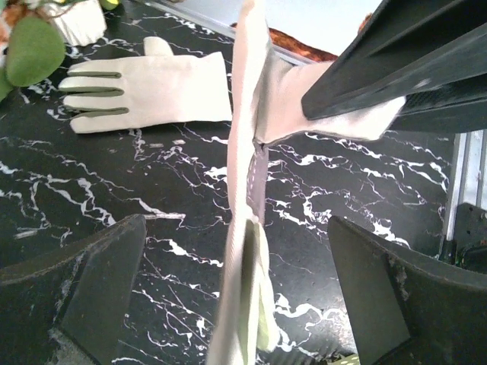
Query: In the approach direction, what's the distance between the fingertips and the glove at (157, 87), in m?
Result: 0.343 meters
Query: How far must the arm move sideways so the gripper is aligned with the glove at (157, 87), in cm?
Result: Left 13.0 centimeters
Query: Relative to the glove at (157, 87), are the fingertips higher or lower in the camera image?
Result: Lower
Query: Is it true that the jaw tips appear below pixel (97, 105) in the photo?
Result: Yes
